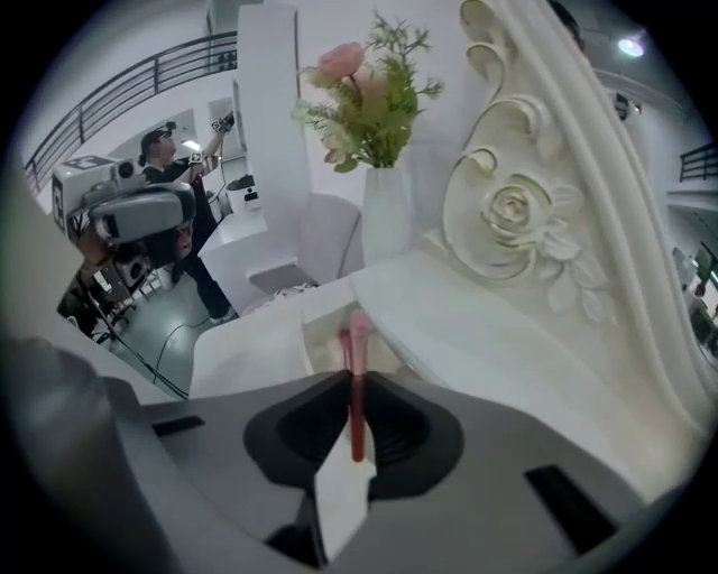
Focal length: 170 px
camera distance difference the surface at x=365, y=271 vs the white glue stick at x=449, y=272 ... no white glue stick in view
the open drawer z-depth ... 21.1 cm
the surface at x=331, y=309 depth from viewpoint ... 19.9 cm
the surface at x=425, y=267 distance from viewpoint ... 22.3 cm
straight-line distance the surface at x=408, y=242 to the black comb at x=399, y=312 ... not in frame
